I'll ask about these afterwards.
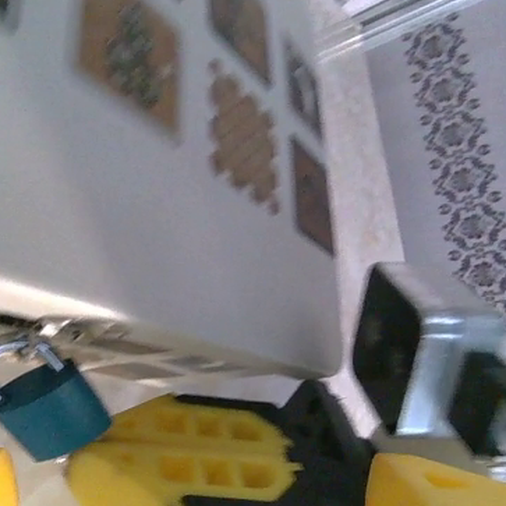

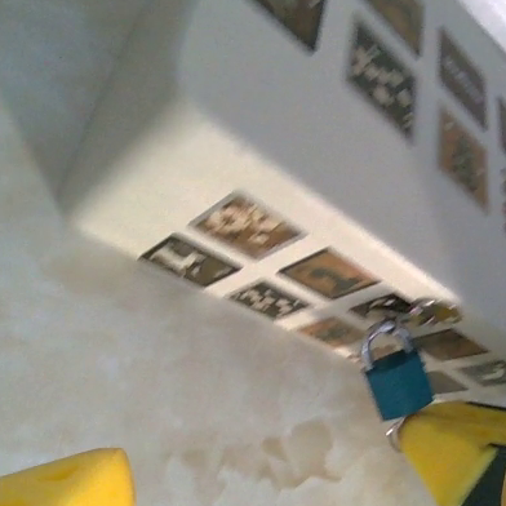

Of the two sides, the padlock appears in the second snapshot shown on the right.
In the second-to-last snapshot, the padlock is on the left.
